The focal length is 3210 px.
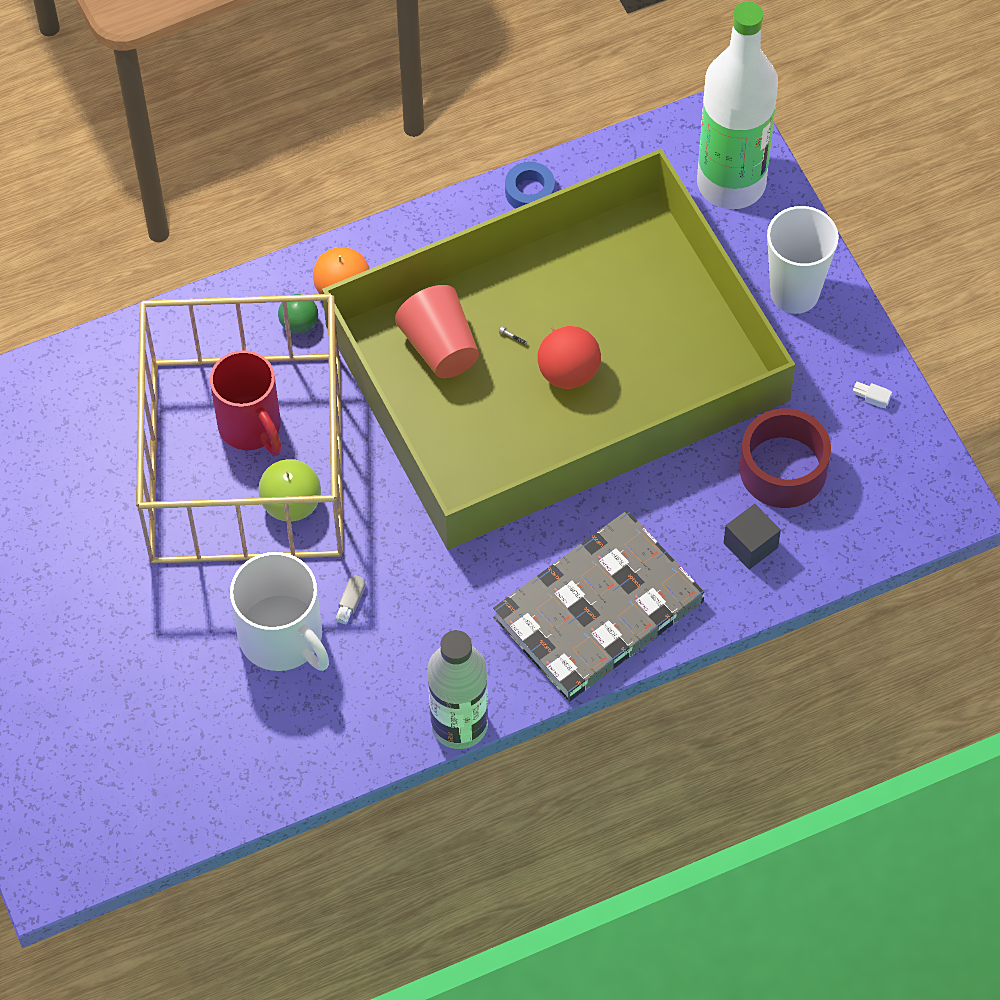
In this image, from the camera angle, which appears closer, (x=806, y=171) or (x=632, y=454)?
(x=632, y=454)

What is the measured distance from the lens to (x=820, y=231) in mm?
3380

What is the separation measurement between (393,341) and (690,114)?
0.437 metres

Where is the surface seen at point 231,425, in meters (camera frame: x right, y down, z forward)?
(-0.277, -0.077, 3.318)

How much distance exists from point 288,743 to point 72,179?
1.389 meters

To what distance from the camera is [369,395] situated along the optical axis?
335.7cm

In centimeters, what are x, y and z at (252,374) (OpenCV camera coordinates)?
(-25.8, -13.1, 334.5)

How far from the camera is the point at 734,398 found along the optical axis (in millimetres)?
3316

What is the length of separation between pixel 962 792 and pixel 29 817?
0.911m

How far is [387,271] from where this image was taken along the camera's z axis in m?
3.386

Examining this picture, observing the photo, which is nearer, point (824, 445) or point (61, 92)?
point (824, 445)

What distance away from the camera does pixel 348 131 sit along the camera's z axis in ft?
14.404

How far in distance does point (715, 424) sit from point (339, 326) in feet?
1.330

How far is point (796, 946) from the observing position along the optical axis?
318.0 cm

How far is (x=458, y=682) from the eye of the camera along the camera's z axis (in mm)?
3074

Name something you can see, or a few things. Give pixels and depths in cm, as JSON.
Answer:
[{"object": "mug", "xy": [246, 401], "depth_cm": 338.2}, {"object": "book", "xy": [598, 605], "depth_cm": 324.6}]

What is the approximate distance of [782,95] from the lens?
14.480 feet

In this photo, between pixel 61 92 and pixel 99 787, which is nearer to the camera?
pixel 99 787
